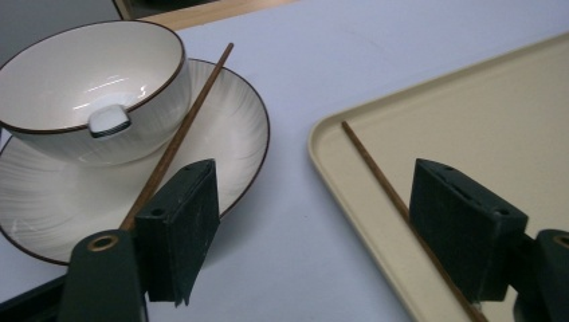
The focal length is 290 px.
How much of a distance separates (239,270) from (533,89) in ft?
1.001

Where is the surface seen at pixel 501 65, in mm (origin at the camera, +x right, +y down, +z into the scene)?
(214, -95, 286)

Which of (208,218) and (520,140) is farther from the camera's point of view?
(520,140)

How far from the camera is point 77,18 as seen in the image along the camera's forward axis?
1.100m

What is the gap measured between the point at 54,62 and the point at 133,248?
8.39 inches

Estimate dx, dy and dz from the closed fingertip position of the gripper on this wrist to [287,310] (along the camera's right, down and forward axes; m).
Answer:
(-0.008, 0.076, 0.049)

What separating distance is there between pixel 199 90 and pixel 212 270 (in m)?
0.148

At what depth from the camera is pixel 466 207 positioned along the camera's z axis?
0.073 meters

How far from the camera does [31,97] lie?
0.191 metres

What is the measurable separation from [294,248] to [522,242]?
0.133m

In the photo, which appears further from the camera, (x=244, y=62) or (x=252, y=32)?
(x=252, y=32)

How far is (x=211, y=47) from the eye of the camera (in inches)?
12.59

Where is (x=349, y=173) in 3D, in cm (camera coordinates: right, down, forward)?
(4.8, 0.9, 21.5)

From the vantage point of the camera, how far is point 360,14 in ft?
1.177

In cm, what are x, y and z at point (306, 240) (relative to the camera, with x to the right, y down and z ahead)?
(1.4, 5.1, 18.7)

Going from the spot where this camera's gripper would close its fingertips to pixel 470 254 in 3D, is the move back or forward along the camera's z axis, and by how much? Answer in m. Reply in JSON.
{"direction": "back", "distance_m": 0.041}

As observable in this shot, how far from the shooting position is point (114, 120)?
0.432 ft

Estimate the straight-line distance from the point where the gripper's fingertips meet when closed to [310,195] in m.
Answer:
0.096

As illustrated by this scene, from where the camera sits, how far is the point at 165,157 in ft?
0.604

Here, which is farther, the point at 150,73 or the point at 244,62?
the point at 244,62

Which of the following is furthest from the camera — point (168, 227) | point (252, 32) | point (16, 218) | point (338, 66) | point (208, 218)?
point (252, 32)

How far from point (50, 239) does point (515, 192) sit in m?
0.305

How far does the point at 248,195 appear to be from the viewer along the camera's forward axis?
208mm

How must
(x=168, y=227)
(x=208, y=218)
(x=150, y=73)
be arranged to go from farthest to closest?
(x=150, y=73), (x=208, y=218), (x=168, y=227)

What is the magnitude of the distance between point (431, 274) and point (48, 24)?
143.1 centimetres

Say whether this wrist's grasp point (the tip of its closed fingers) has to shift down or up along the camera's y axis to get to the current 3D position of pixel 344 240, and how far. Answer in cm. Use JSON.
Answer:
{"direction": "down", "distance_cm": 4.4}

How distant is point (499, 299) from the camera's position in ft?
0.229
